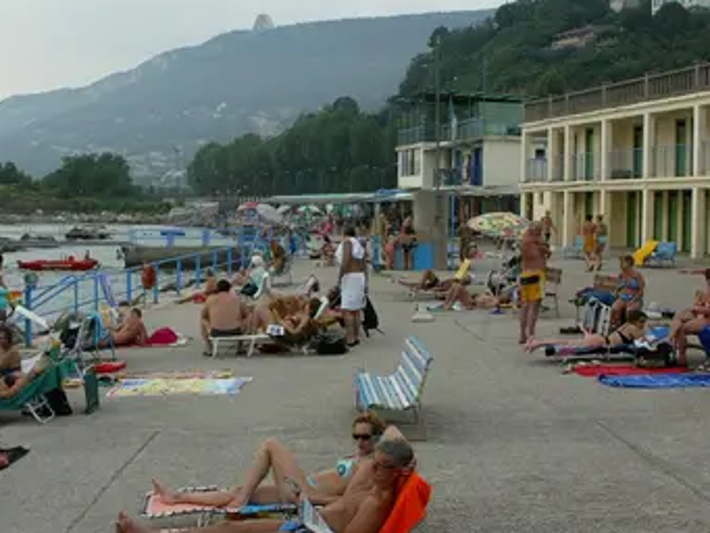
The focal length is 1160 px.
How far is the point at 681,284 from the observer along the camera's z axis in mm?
25727

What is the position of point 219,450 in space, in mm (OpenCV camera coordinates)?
(-1100, 1487, 9429)

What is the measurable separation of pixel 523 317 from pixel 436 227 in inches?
665

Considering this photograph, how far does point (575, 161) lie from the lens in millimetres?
44490

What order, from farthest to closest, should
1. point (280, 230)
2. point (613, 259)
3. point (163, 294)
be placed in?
point (280, 230) > point (613, 259) > point (163, 294)

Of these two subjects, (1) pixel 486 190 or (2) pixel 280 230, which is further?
(2) pixel 280 230

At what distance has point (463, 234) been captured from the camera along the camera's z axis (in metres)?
32.2

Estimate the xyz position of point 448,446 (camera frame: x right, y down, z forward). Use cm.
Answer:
(76, 147, 958)

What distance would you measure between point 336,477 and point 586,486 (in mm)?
1953

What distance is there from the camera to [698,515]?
733cm

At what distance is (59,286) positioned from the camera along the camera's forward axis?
65.1 ft

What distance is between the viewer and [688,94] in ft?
118

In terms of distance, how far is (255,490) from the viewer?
6.93 m

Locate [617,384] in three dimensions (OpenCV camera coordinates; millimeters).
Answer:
(2802, 1251, 12570)

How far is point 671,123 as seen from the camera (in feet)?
127

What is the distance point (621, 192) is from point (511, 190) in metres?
11.6

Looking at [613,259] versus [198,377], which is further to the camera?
[613,259]

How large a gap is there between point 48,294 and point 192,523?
43.4 ft

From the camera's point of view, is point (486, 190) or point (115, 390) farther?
point (486, 190)

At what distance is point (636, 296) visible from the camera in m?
15.5

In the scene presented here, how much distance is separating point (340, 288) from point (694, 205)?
21.8 metres

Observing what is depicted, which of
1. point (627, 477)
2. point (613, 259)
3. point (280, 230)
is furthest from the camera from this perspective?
point (280, 230)

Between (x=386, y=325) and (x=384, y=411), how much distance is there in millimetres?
8955
